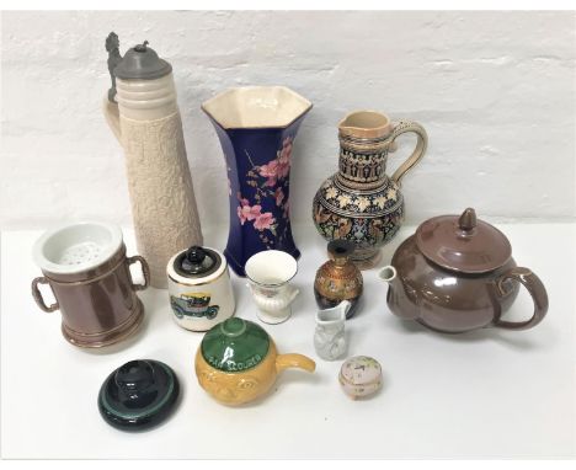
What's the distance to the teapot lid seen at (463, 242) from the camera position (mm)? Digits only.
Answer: 994
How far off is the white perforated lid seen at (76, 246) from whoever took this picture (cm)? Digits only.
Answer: 106.9
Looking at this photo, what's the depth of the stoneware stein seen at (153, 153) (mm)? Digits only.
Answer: 1057
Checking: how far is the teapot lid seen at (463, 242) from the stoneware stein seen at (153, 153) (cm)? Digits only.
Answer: 38.7
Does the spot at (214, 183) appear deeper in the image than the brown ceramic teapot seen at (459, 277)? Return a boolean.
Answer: true
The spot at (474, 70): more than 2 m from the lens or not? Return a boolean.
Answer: false
